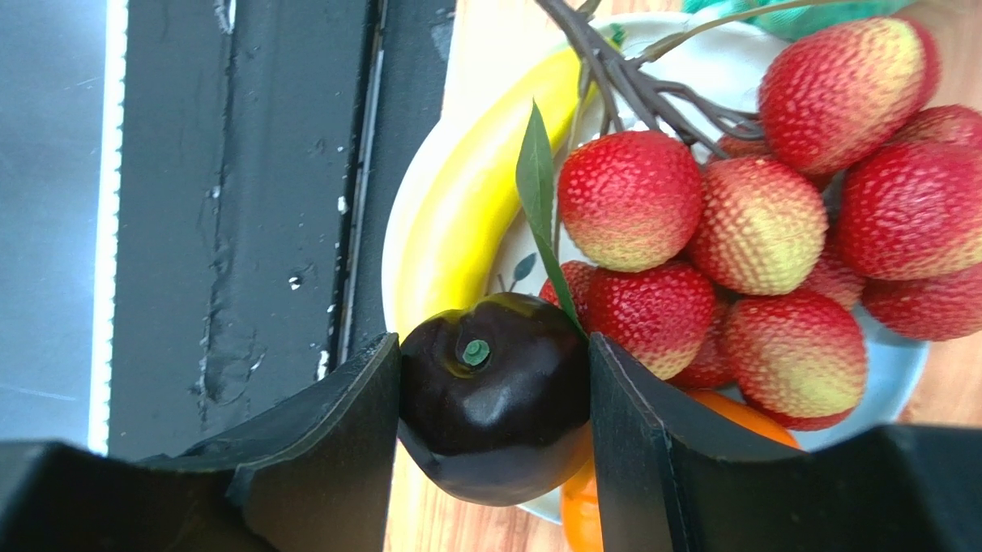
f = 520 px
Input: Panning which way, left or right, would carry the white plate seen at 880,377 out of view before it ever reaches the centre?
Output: left
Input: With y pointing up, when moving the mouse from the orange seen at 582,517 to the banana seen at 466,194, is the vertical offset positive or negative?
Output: positive
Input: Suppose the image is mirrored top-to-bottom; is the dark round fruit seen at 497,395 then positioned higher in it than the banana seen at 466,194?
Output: yes
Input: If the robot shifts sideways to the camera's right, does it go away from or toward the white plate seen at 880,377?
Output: toward
